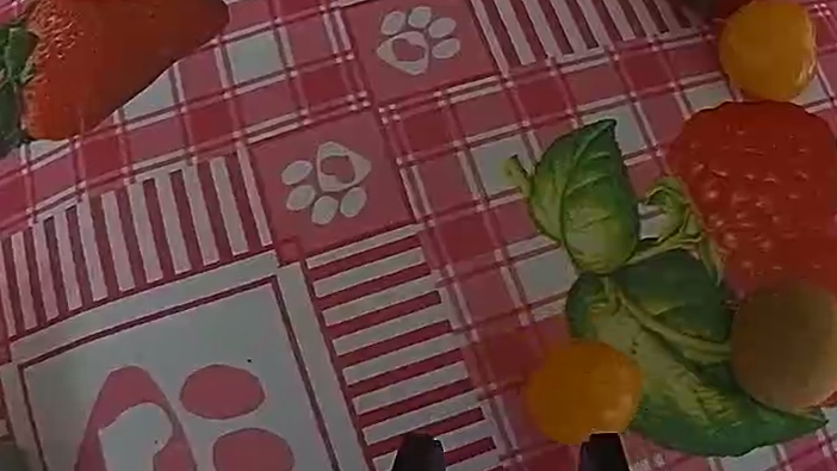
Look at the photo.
Locate the small orange round fruit at (582, 392) first; is the brown kiwi on its left or right side in the image? right
Is the measured width of the small orange round fruit at (582, 392) below 37 millimetres? (Y/N) Y
